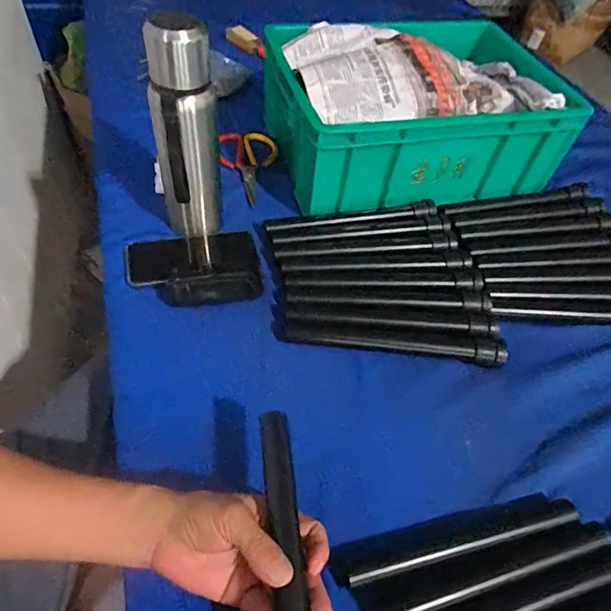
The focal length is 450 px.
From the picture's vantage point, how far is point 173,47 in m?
0.451

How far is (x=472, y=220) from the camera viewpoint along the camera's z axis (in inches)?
26.18

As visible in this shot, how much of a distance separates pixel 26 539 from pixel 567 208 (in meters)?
0.769

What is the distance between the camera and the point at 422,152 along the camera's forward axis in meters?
0.618

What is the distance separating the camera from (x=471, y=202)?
69.0 cm

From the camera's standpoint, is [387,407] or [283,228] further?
[283,228]

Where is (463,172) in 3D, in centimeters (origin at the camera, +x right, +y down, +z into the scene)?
(22.4, -18.7, 66.7)

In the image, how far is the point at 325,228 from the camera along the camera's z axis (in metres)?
0.629

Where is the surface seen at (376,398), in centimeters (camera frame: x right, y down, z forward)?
(7.6, 10.0, 48.3)

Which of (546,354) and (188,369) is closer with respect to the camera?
(188,369)

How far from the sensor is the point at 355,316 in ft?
1.779

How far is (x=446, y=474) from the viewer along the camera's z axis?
17.10 inches

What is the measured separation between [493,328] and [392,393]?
147 mm

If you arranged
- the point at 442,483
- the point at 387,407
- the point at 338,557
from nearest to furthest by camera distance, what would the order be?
the point at 338,557 < the point at 442,483 < the point at 387,407

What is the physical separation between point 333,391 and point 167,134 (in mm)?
333

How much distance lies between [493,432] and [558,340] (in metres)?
0.163

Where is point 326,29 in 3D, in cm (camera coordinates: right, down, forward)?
(3.1, -40.5, 70.3)

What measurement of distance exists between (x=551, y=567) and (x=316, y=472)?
0.694 ft

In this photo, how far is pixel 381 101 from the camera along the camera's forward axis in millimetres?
617

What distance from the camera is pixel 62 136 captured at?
5.019ft

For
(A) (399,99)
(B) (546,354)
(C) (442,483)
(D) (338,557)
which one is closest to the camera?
(D) (338,557)

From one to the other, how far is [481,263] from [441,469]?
0.292 meters

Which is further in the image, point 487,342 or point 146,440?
point 487,342
